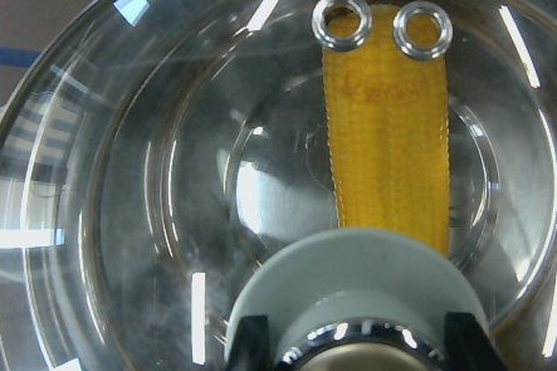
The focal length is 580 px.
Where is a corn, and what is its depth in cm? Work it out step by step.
Pixel: (386, 98)
Edges: (328, 131), (446, 128)
Size in the image = √((446 − 328)² + (131 − 128)²) = 118 px
Actual size ≈ 4.8 cm
Distance from the camera = focal length × actual size ÷ size in the image = 580 × 4.8 ÷ 118 = 23.6 cm
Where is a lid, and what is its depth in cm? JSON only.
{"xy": [156, 159], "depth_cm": 26.1}
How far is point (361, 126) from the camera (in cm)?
23.0
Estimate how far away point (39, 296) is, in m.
0.207
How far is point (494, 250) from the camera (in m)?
0.284
